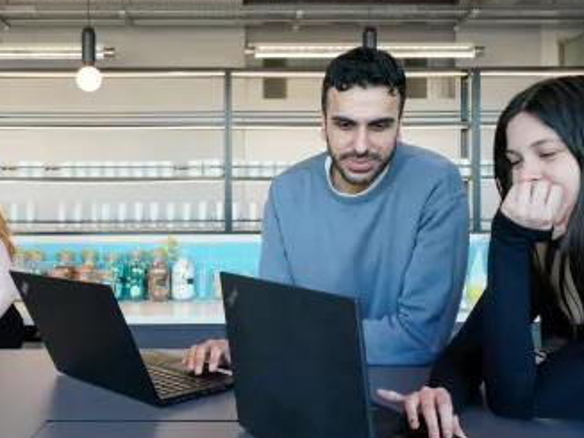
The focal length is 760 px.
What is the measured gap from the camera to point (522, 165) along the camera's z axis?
4.56 feet

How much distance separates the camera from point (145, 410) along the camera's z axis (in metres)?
1.23

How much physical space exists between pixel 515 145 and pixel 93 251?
3.69 metres

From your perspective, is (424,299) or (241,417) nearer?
(241,417)

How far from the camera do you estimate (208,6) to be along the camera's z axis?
23.2ft

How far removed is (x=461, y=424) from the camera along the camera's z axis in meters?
1.18

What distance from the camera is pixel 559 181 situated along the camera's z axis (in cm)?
134

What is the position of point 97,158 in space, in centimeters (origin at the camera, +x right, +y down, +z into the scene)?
(-191, -60, 731)

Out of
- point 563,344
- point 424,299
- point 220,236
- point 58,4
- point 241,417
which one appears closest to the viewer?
point 241,417

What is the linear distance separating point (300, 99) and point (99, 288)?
651 centimetres

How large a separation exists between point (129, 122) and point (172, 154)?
2.38 metres

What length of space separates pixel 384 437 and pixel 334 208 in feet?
3.01

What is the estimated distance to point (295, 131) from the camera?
7.49m

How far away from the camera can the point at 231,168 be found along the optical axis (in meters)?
4.95

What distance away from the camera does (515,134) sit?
140 cm

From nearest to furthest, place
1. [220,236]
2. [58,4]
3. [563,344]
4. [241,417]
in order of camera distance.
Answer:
[241,417] → [563,344] → [220,236] → [58,4]

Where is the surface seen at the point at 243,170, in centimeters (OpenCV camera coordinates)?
(-33, -33, 512)

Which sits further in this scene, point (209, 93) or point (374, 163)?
point (209, 93)

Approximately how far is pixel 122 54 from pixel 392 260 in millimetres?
6227

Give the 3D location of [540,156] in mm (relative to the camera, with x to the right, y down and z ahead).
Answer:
(430, -109, 1359)

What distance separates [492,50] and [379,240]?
653 centimetres

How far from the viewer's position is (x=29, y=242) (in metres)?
4.63

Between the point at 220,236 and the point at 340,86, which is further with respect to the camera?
the point at 220,236
